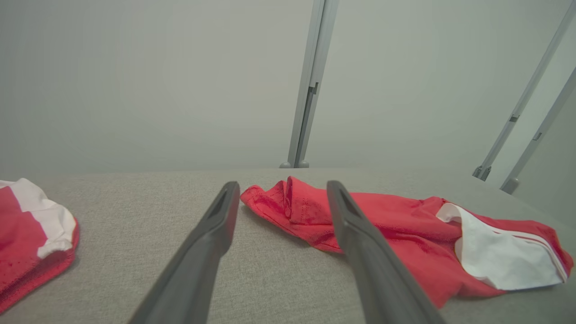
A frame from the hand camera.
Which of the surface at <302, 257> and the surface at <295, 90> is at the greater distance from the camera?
the surface at <295, 90>

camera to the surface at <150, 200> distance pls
about 29.0 centimetres

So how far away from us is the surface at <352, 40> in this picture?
about 63.5 centimetres

